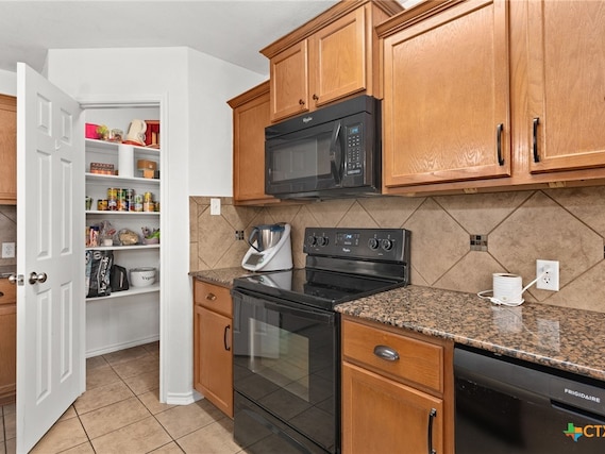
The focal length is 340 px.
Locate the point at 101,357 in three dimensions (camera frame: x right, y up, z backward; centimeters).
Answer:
(-178, -116, -306)

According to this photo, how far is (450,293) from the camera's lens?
1486 millimetres

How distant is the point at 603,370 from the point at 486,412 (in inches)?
12.0

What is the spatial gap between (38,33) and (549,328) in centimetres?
309

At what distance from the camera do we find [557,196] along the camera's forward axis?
4.13 feet

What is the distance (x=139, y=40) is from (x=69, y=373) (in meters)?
2.20

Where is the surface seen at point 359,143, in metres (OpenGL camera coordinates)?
(0.26, 0.37, -1.49)

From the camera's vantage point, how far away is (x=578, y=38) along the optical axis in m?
0.99

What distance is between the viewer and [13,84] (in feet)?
9.09

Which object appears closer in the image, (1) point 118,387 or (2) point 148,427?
(2) point 148,427

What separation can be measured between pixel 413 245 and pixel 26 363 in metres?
2.06

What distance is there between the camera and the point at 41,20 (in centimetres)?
206

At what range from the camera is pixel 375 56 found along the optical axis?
1505mm

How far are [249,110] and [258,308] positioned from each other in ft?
4.55

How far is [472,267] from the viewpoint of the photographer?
4.88 feet

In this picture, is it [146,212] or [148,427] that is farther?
[146,212]

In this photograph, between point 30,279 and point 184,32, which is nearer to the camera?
point 30,279

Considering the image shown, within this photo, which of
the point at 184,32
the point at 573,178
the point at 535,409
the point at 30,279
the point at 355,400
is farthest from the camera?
the point at 184,32

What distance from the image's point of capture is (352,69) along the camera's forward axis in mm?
1531

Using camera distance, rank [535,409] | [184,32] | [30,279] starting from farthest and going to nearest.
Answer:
[184,32]
[30,279]
[535,409]

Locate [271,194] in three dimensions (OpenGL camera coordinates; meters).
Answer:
(-0.18, 0.19, -1.99)

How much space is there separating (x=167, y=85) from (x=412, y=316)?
84.7 inches

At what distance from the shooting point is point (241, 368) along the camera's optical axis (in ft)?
5.91
